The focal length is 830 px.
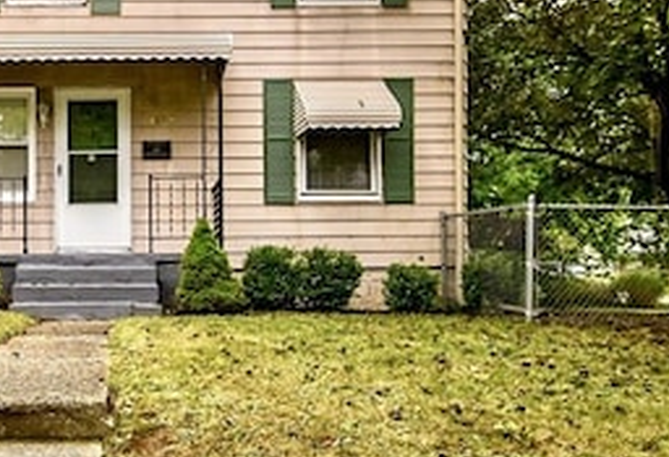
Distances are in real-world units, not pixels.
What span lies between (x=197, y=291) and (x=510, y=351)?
3445mm

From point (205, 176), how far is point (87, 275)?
6.45 feet

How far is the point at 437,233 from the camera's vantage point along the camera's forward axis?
1107cm

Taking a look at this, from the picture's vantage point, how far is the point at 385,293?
10126 mm

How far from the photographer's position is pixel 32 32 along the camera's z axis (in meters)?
9.73

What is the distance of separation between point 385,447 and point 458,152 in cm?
728

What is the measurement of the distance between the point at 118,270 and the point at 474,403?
5469mm

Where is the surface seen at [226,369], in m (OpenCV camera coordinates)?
(-0.72, 0.91, 5.42)

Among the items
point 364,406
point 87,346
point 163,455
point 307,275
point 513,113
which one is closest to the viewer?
point 163,455

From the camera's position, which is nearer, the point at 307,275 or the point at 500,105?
the point at 307,275

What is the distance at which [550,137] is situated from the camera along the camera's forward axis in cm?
1505

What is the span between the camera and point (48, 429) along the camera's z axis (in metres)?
4.00

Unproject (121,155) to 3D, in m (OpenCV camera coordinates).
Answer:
(-2.67, -0.92, 10.08)

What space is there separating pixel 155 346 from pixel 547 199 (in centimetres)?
1286

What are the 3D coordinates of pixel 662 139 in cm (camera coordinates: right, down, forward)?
(466, -135, 1367)

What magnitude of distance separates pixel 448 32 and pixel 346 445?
26.0 feet

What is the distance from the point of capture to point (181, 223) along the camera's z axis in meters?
10.3

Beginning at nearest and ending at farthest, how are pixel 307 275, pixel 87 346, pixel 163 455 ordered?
pixel 163 455 → pixel 87 346 → pixel 307 275

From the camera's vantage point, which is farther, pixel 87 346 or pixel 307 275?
pixel 307 275

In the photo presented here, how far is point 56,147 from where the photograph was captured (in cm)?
988

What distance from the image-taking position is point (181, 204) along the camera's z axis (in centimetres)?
1022

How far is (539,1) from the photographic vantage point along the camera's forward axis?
13.7 metres

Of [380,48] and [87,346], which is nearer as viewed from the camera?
[87,346]
